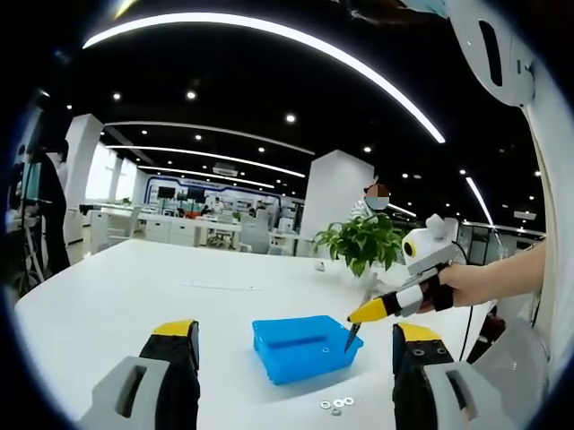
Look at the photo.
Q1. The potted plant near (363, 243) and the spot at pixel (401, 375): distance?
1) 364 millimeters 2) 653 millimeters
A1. 2) 653 millimeters

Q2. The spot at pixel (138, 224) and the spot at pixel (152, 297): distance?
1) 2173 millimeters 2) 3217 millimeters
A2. 2) 3217 millimeters

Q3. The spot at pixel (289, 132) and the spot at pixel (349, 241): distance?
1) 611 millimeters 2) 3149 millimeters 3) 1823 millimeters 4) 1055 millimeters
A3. 2) 3149 millimeters

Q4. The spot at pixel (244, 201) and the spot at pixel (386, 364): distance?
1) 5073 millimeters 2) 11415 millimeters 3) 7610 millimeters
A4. 1) 5073 millimeters

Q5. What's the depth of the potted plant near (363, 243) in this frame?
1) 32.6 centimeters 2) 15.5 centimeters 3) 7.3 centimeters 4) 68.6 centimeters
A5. 4) 68.6 centimeters

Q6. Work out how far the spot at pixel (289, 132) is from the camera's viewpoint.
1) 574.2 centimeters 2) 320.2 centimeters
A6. 2) 320.2 centimeters

